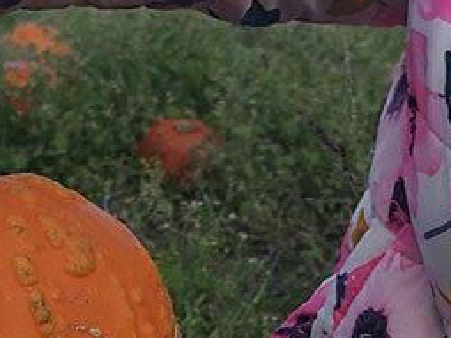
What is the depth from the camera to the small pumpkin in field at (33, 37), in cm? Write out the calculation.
Edge pixels: (6, 34), (69, 52)
Real size parallel to the image plane: about 22.0 cm
Size in pixels = sqrt((69 - 6)^2 + (52 - 34)^2) = 66 px
Focal length: about 1430 px
Depth = focal length * real size / size in pixels = 1430 * 22.0 / 66 = 476.7 cm
